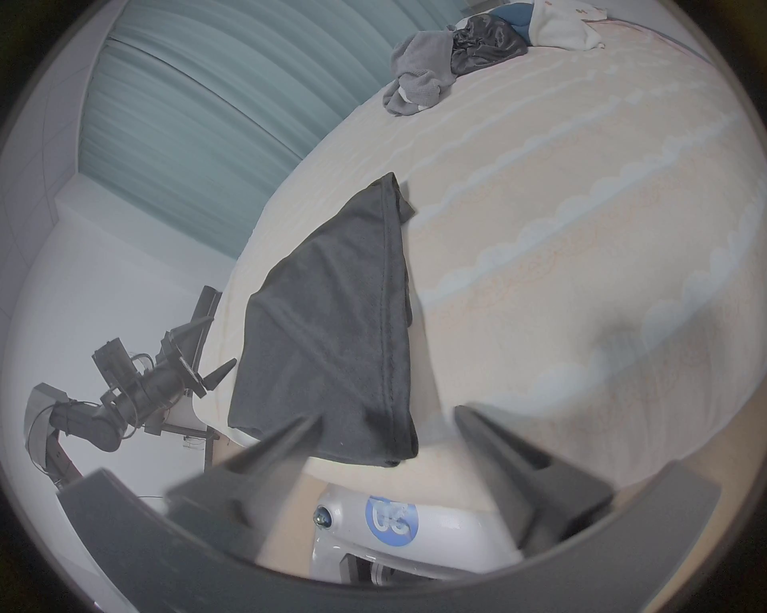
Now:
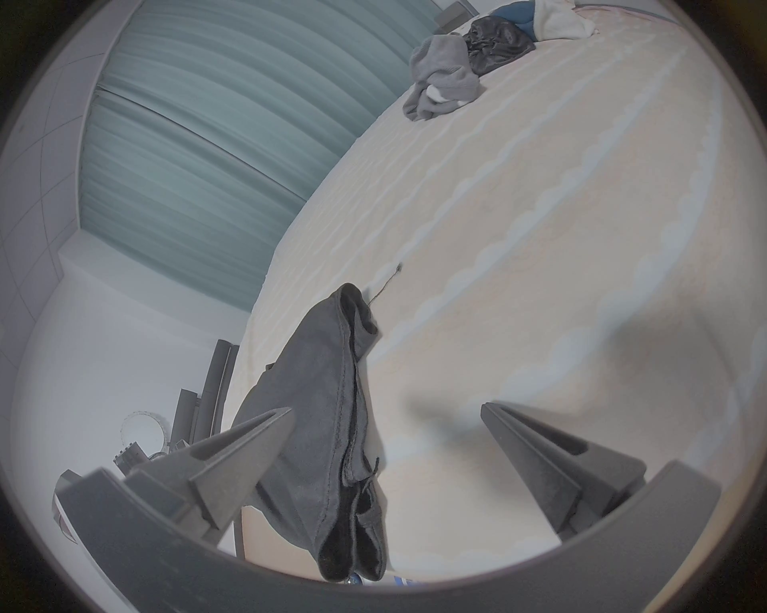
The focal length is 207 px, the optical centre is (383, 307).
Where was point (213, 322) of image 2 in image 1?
[202, 267]
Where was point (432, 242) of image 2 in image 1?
hidden
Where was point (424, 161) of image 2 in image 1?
[367, 165]
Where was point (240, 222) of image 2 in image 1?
[236, 172]
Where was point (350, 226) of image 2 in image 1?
[311, 210]
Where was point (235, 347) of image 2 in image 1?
[219, 294]
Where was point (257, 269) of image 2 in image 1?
[249, 220]
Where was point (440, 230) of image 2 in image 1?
hidden
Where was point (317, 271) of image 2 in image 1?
[282, 243]
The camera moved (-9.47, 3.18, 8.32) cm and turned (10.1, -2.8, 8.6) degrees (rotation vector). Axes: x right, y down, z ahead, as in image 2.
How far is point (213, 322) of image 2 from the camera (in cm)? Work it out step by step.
In image 1: (202, 267)
Lens distortion: too large to triangulate
Depth ≈ 188.5 cm
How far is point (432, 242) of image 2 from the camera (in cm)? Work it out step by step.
In image 1: hidden, so can't triangulate
Depth ≈ 17.2 cm
